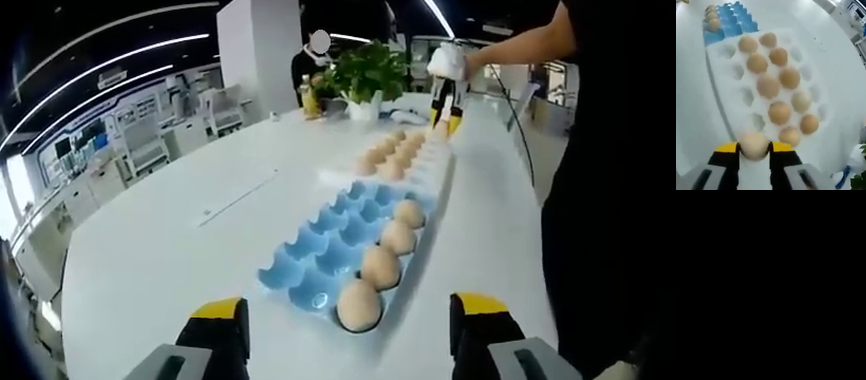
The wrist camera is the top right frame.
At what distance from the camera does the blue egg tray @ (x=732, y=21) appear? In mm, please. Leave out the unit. 212
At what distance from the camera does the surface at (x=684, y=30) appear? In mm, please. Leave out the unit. 189
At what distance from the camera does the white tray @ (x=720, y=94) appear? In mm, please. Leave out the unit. 161
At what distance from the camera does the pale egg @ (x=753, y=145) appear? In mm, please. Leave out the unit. 94
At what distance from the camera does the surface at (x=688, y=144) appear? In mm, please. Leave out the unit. 141
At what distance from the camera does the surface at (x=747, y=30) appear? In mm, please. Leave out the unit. 212
